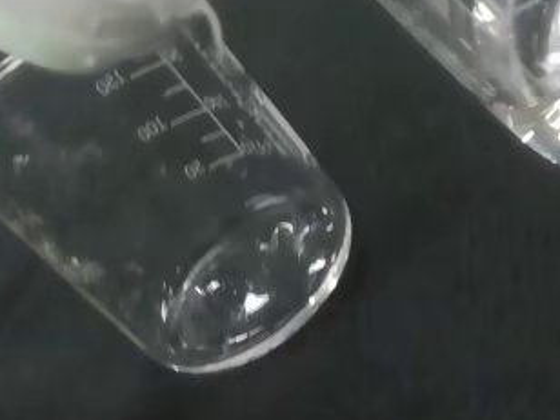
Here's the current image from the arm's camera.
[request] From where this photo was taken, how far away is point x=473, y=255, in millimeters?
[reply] I'd say 243 millimeters.
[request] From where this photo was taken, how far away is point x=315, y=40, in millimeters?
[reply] I'd say 357 millimeters.
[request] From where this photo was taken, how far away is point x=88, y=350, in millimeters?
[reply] I'd say 303 millimeters.
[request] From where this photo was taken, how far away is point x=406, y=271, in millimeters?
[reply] I'd say 252 millimeters.
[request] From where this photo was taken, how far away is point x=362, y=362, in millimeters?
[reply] I'd say 239 millimeters.
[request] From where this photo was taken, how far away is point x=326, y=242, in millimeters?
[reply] I'd say 266 millimeters.
